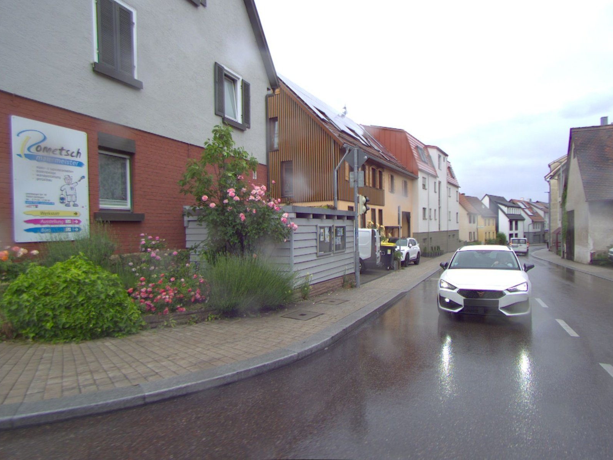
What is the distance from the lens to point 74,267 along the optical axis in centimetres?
538

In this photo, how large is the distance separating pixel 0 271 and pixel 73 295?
1.61 m

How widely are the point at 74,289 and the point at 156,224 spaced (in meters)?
3.98

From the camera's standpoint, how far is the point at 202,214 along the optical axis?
888 centimetres

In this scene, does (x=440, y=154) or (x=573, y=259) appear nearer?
(x=573, y=259)

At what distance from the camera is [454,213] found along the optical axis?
52406 mm

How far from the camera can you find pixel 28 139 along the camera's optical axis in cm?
646

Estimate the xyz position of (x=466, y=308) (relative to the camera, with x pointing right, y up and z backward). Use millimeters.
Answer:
(3174, -1483, -7423)

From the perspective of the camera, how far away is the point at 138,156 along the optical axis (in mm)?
8590

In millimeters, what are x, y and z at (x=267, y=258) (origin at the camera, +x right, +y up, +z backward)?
(-882, -621, -8646)

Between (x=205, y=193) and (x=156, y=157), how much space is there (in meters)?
1.37

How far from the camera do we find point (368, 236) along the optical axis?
16.5 metres

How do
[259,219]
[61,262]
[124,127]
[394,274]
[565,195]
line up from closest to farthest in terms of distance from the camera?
[61,262] < [259,219] < [124,127] < [394,274] < [565,195]

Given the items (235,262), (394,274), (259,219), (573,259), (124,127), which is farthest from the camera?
(573,259)

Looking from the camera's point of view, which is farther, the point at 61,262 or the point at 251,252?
the point at 251,252

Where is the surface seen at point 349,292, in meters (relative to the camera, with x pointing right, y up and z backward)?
(1.12, -1.58, -9.87)

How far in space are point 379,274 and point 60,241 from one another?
1176 cm

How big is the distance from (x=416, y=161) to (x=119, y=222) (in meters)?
30.6

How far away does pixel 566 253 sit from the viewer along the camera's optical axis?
3067cm

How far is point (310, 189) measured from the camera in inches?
851

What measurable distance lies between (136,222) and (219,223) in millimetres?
1860

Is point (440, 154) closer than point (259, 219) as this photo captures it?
No

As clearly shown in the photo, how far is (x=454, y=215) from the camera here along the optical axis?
52.4m
